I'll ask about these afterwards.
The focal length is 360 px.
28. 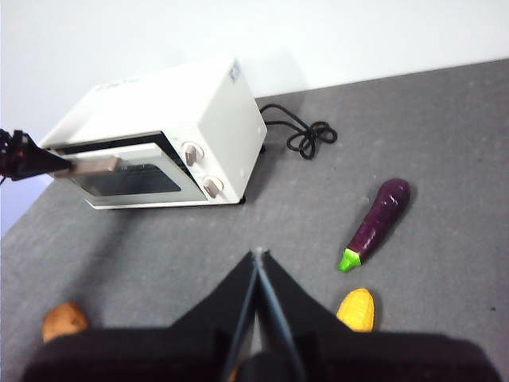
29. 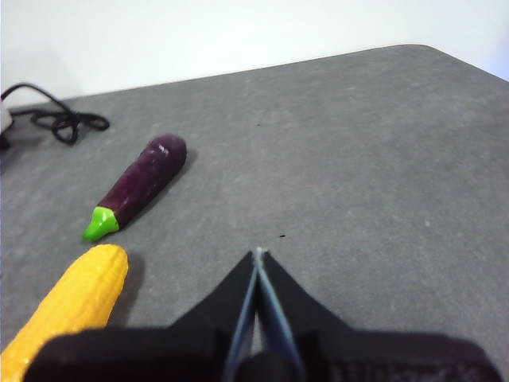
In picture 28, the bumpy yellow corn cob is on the right.
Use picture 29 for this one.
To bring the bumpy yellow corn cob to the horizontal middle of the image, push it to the right.
